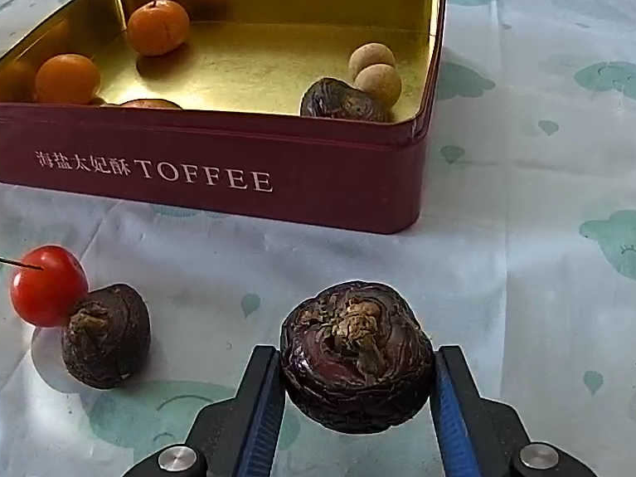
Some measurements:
[request] Measure the width of the dark brown wrinkled fruit located at (356,354) from the image.
[reply] Around 3 cm, I'd say.
[request] Out of the dark brown wrinkled fruit located at (356,354) and the red tomato, which is closer in?
[reply] The dark brown wrinkled fruit is in front.
